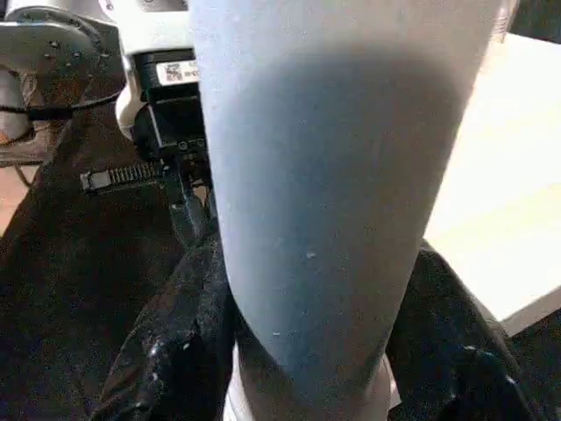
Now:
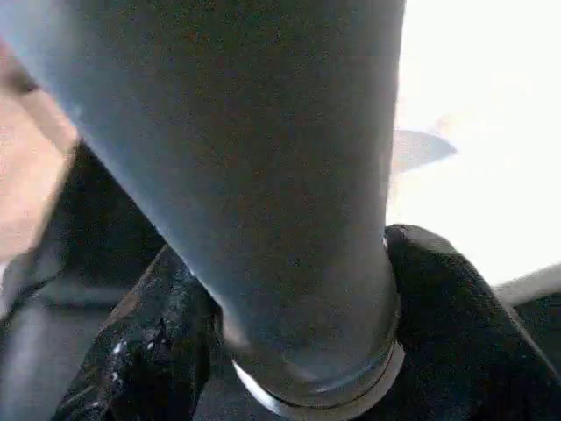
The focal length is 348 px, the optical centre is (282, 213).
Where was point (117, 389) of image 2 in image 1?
on the gripper
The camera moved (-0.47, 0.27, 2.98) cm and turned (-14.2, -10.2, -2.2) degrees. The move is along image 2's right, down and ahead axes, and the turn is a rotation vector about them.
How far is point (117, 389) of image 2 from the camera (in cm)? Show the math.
Match in image 1: it moves with the camera, so can't triangulate
Estimated depth ≈ 5.8 cm
